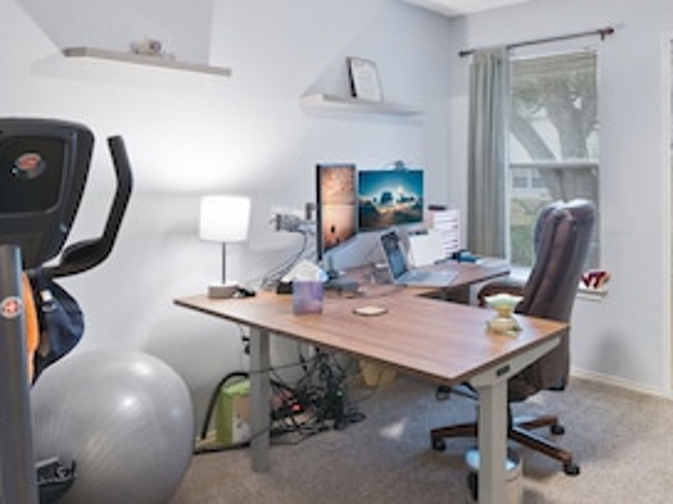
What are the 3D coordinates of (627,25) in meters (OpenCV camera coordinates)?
(1.79, -1.38, 3.14)

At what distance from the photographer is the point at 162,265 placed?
2.96 m

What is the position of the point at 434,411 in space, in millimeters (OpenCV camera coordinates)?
(586, 856, 3345)

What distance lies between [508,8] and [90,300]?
3.08 metres

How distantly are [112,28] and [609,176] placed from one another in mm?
2812

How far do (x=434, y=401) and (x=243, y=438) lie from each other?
3.54 ft

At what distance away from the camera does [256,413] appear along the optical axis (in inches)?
111

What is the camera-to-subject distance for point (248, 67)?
10.3 ft

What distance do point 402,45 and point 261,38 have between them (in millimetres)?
1122

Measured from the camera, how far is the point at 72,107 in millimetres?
2613

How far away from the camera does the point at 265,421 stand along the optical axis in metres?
2.83

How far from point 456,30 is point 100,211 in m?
2.74

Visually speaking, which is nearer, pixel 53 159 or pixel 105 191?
pixel 53 159

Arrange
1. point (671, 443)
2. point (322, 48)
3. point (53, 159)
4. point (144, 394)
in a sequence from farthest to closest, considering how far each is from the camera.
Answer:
point (322, 48), point (671, 443), point (144, 394), point (53, 159)

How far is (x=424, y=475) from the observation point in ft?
8.82

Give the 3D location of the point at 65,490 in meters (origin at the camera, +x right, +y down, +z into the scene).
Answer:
(-0.79, 0.71, 2.12)

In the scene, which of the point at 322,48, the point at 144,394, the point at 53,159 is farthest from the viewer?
the point at 322,48

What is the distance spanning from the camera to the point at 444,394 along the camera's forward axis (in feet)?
11.4

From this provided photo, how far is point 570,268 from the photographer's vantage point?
2.36m

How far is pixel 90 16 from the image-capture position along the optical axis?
102 inches

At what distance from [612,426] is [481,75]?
7.66ft

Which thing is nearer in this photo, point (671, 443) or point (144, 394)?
point (144, 394)

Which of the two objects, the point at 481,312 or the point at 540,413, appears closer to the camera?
the point at 481,312
